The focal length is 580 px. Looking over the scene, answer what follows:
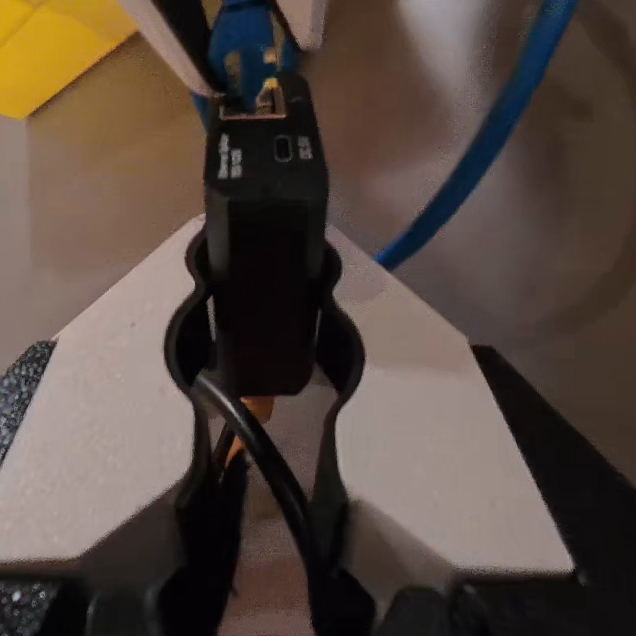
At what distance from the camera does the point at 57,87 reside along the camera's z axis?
0.365 metres

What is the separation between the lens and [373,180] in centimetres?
19.6

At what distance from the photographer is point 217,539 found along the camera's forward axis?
8.05 inches

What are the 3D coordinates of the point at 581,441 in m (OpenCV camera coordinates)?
(0.035, 0.016, 0.083)

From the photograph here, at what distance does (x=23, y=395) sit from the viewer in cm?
8.1

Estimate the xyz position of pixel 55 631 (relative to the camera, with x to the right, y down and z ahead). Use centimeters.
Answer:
(-2.8, 3.3, 6.0)

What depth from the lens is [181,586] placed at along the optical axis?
20.1cm

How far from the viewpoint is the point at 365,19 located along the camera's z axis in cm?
21.1

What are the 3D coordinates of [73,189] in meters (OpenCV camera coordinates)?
(-0.150, -0.079, 0.334)

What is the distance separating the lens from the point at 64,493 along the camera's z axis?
69 millimetres

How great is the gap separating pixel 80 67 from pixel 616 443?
1.163ft

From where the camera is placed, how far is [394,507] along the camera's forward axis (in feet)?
0.235

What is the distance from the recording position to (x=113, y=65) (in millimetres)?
333
